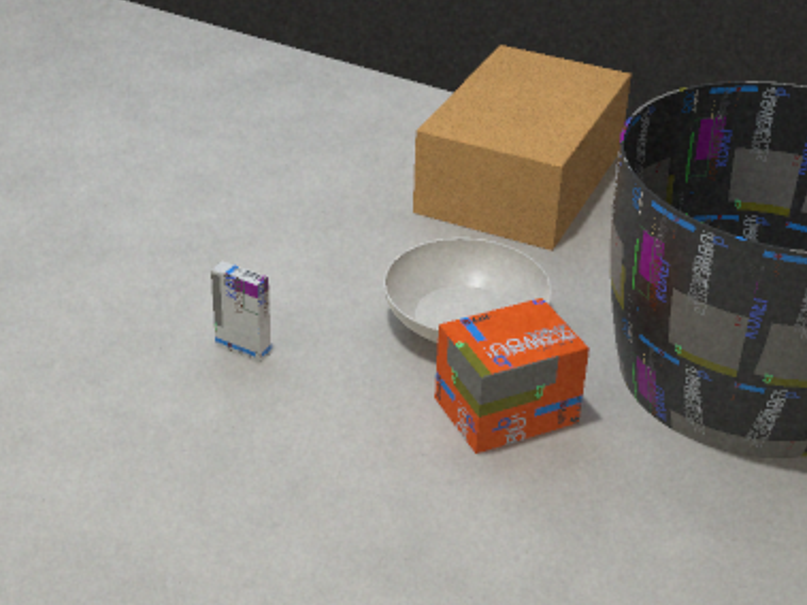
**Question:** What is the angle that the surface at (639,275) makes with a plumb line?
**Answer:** 4°.

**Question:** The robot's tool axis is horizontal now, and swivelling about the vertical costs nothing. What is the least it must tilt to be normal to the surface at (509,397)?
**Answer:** 0°.

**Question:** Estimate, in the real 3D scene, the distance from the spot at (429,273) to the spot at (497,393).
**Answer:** 188 mm.

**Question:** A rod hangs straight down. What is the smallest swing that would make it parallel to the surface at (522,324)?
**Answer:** 90°.

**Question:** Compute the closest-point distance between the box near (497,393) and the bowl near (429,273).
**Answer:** 9 mm.

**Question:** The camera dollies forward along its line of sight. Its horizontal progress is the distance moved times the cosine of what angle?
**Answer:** 36°.

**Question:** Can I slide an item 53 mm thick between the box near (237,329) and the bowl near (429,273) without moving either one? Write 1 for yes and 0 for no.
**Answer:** 1

